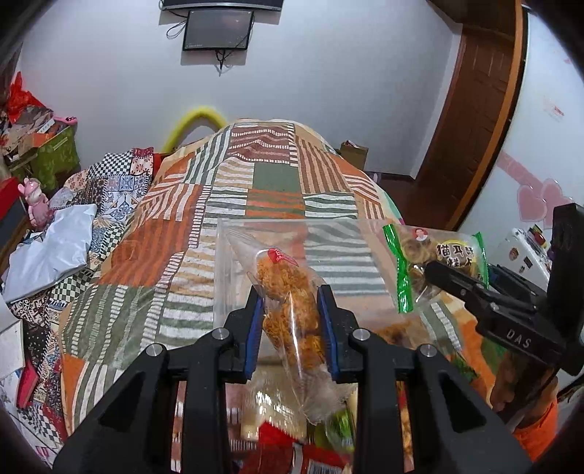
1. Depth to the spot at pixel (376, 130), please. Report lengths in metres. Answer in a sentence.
The spot at pixel (376, 130) sits 1.726 metres from the camera.
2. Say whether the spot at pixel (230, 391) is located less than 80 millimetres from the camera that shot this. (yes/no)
No
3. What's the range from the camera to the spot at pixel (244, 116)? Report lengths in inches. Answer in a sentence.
The camera is separated from the spot at pixel (244, 116) by 53.2 inches.
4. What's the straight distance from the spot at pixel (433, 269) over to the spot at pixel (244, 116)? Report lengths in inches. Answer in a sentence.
The spot at pixel (433, 269) and the spot at pixel (244, 116) sit about 60.3 inches from each other.
